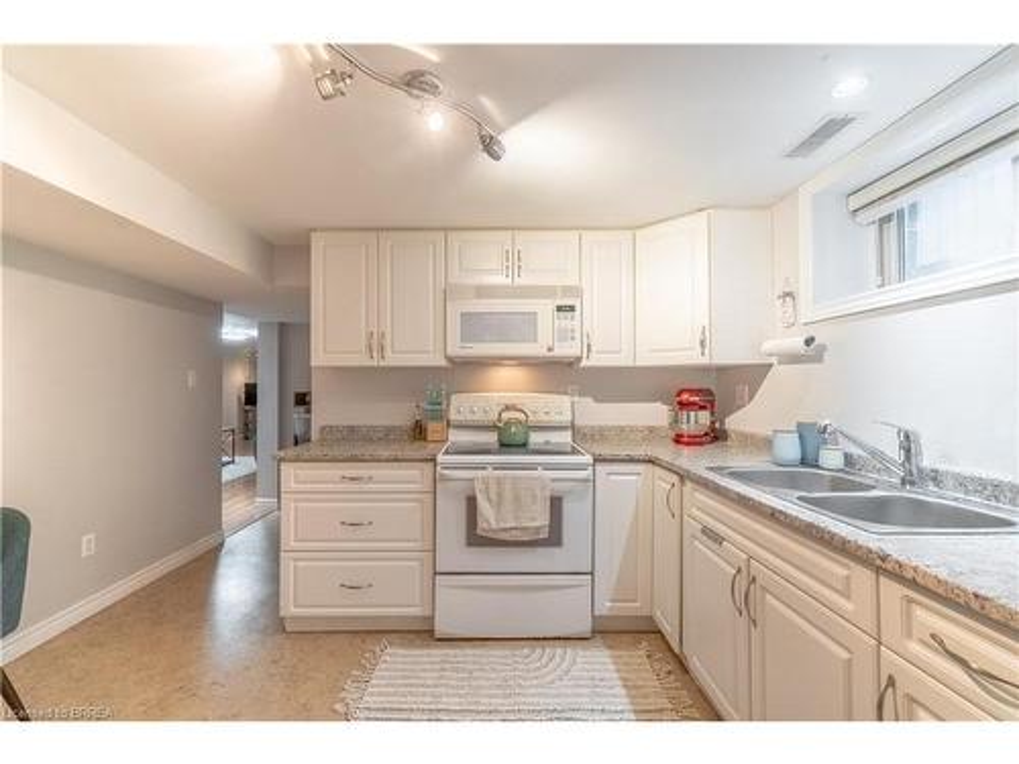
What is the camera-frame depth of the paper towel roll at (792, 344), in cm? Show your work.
Edge pixels: (760, 350), (817, 344)
Actual size across the view ≈ 25.8 cm
Size in the image = sqrt((817 - 760)^2 + (350 - 344)^2) = 57 px
Focal length ≈ 470 px
Distance from the camera = focal length * actual size / size in the image = 470 * 25.8 / 57 = 212.7 cm
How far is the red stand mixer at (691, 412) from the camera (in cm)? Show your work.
Edge pixels: (694, 387), (694, 446)
Actual size across the view ≈ 34.8 cm
Size in the image = 446 - 387 = 59 px
Distance from the camera = focal length * actual size / size in the image = 470 * 34.8 / 59 = 277.2 cm
